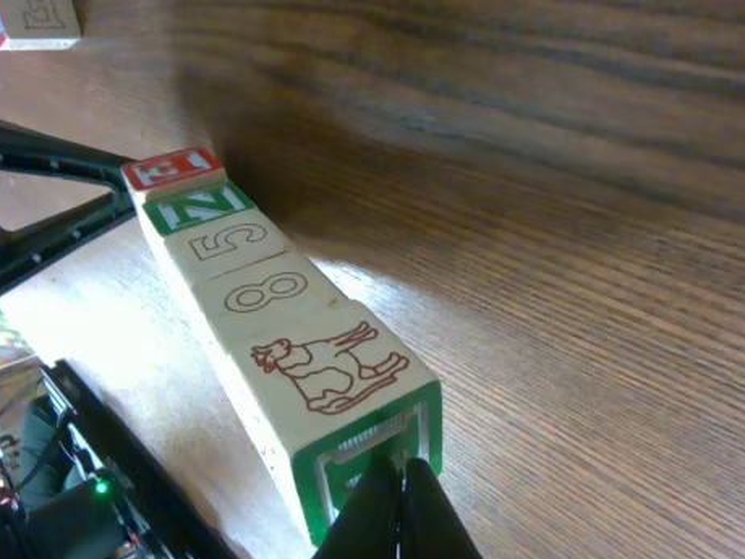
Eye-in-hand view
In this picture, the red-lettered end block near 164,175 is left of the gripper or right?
left
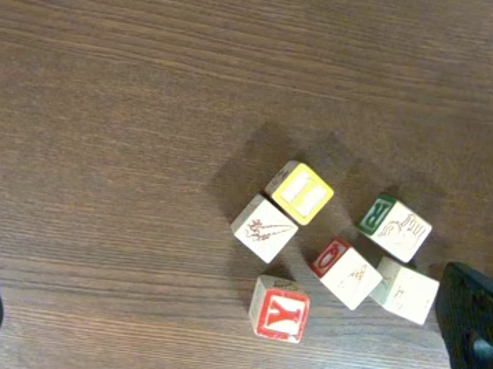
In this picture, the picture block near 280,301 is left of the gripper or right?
right
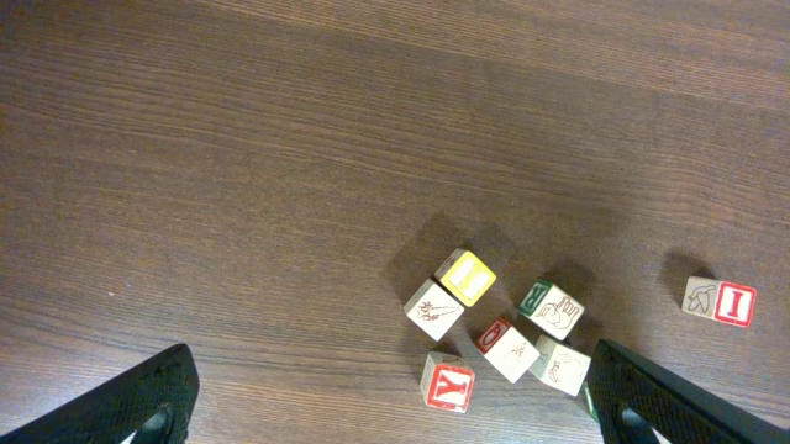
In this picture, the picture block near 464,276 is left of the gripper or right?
right
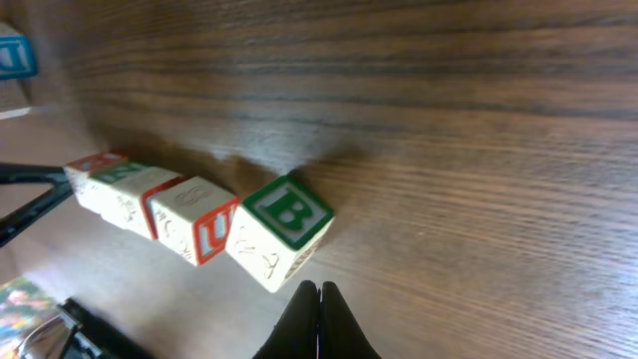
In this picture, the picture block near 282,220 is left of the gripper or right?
left
